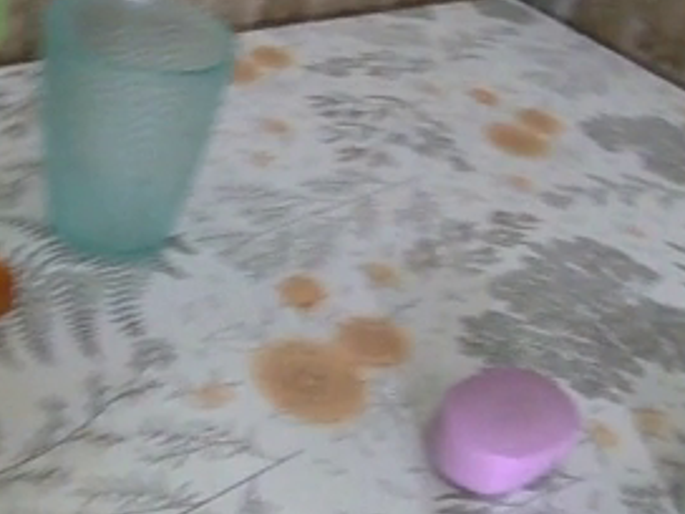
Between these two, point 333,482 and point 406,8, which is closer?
point 333,482

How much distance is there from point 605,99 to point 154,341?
438 mm

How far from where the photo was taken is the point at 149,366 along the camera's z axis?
37.1cm

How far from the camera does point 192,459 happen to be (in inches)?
13.42

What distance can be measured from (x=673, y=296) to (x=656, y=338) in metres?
0.044

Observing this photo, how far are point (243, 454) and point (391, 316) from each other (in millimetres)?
117

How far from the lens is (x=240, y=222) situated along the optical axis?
46.6 cm

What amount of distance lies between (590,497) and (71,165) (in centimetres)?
23.7

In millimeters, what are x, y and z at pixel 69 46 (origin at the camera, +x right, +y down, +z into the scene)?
(-102, -79, 356)

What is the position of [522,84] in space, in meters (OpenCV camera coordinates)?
(0.121, -0.118, 0.695)

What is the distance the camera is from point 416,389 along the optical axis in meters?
0.406

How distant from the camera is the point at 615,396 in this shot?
0.439 metres

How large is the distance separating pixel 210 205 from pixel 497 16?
41.1 centimetres

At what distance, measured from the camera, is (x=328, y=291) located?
442 millimetres

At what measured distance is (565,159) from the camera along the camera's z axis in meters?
0.617

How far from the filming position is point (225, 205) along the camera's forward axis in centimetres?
47.5

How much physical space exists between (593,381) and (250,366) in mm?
154

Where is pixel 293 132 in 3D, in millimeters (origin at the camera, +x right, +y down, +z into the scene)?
(-29, -70, 554)

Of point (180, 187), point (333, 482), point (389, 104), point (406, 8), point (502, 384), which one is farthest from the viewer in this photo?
point (406, 8)

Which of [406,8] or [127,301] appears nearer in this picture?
[127,301]

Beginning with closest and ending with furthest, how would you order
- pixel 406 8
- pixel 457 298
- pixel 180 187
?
pixel 180 187 → pixel 457 298 → pixel 406 8

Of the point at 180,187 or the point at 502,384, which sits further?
the point at 180,187

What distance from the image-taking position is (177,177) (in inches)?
15.65
